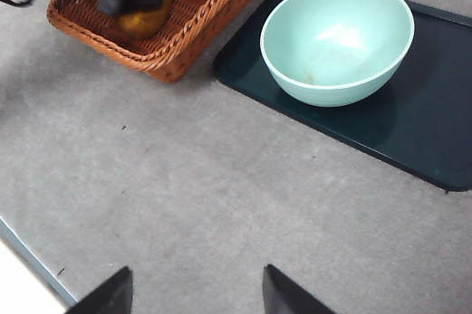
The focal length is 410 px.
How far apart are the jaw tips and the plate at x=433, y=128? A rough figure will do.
0.30 m
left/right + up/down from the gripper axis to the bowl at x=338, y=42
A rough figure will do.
right by 0.14 m, up by 0.05 m
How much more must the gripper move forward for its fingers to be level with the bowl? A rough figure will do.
0.31 m
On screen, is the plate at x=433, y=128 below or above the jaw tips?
above
